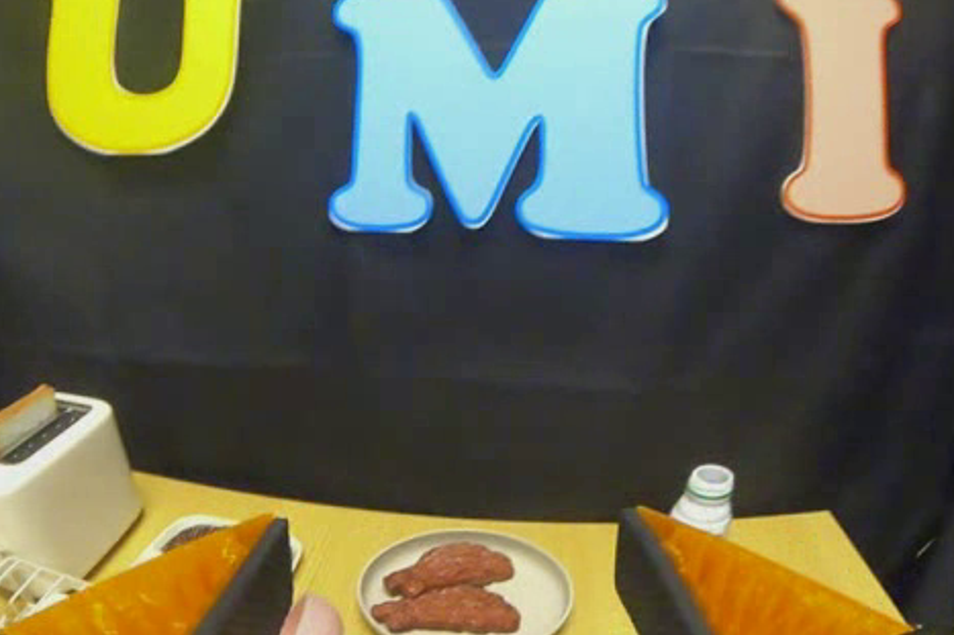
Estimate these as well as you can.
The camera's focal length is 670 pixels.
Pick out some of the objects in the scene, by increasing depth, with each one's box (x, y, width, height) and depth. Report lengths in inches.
- white bottle: [670, 463, 63, 72], 18.4 in
- brown meat piece: [372, 586, 149, 47], 20.4 in
- brown meat piece: [382, 541, 133, 57], 23.1 in

